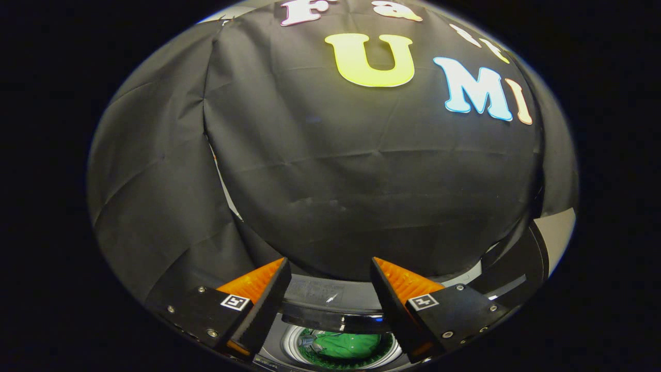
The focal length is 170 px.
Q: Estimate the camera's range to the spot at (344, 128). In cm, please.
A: 53.9cm
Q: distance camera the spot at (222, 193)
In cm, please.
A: 53.9cm
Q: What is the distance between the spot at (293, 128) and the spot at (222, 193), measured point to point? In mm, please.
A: 380mm
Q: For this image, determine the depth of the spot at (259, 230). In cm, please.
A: 69.0cm
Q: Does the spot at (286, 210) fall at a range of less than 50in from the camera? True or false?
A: true
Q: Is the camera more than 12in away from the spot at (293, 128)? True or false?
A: true
